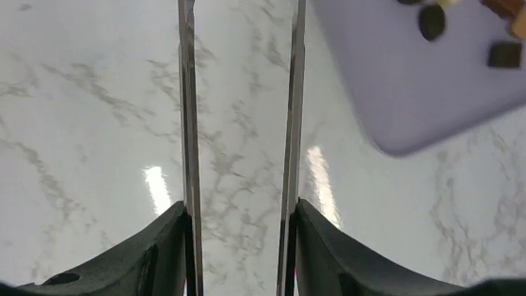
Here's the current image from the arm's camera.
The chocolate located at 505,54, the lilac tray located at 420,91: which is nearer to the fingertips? the lilac tray
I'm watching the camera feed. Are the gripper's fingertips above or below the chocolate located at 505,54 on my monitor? below
